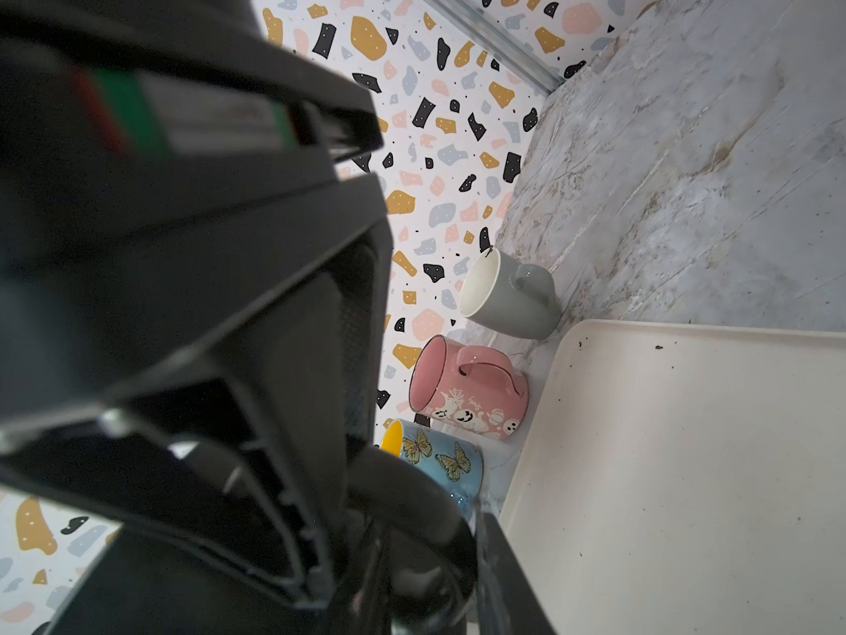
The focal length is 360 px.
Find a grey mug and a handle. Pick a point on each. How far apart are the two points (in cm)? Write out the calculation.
Grey mug: at (509, 297), depth: about 37.3 cm
Handle: at (417, 511), depth: about 8.3 cm
Gap across the image: about 10.9 cm
Depth gap = 37.3 - 8.3 = 29.0 cm
Straight-line distance = sqrt(gap across the image^2 + depth gap^2) = sqrt(10.9^2 + 29.0^2) = 31.0 cm
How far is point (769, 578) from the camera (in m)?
0.186
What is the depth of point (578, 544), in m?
0.291
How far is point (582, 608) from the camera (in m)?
0.269
